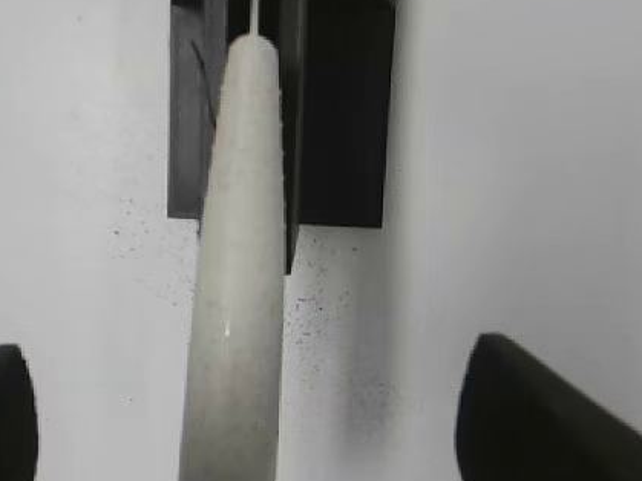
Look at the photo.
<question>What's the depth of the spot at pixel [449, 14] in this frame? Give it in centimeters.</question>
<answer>27.2cm</answer>
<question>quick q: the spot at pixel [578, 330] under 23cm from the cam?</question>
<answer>no</answer>
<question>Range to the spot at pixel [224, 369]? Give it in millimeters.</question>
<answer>138mm</answer>
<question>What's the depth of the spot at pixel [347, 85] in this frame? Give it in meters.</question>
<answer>0.269m</answer>
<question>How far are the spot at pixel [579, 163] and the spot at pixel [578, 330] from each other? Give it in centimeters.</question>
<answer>6.2cm</answer>
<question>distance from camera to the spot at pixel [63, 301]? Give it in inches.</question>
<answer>11.2in</answer>
